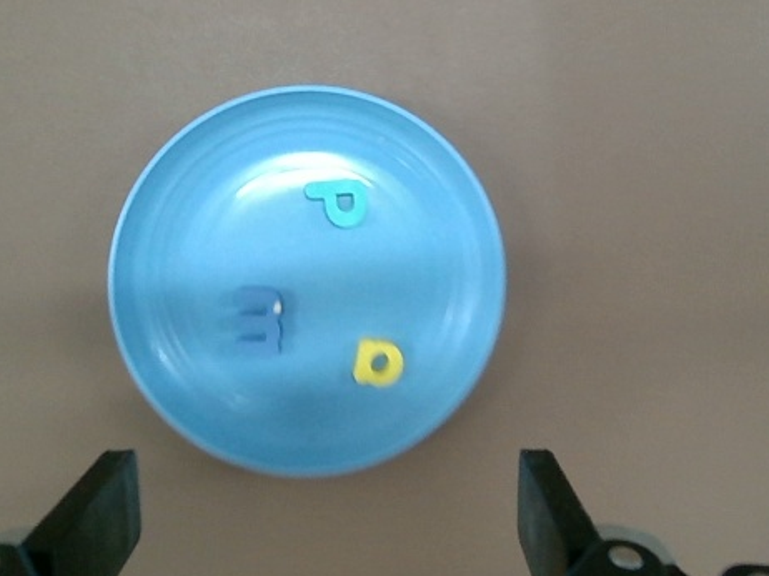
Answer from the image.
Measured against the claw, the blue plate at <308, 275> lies left.
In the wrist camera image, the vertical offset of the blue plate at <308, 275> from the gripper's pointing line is 18 mm up.
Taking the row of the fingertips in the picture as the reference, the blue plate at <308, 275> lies above it.
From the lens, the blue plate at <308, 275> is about 341 mm away.
